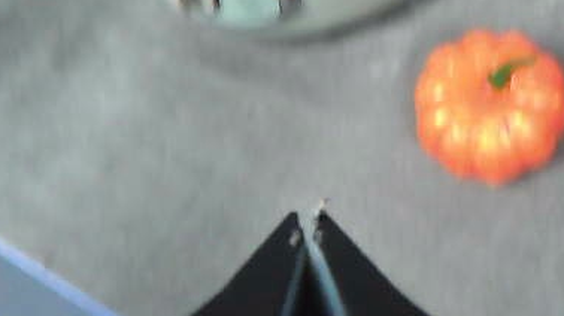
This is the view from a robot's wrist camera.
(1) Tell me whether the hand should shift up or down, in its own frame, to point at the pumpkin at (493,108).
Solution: Down
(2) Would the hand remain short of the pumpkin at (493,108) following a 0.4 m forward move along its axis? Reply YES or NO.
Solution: NO
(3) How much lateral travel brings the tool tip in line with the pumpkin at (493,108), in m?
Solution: Right: 0.095 m
